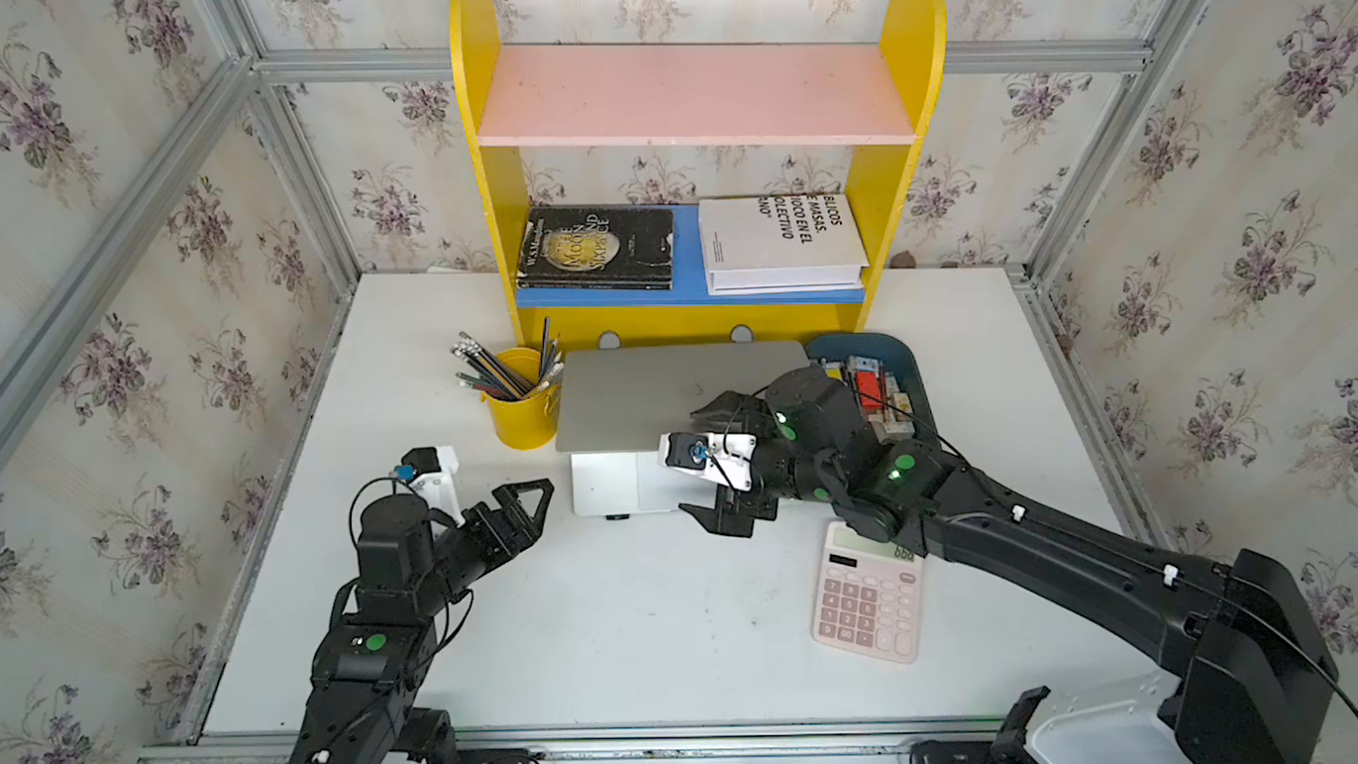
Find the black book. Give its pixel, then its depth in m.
(631, 249), 1.036 m
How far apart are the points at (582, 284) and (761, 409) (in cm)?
35.6
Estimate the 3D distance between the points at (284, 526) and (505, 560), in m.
0.404
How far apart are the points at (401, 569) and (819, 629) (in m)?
0.486
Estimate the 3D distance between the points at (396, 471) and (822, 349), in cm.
60.2
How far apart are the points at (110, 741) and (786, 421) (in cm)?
75.6
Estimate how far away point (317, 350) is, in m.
1.167
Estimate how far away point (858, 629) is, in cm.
84.2
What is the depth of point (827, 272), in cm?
100.3
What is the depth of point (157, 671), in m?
0.800
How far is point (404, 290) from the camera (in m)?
1.234
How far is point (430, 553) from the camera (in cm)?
64.3
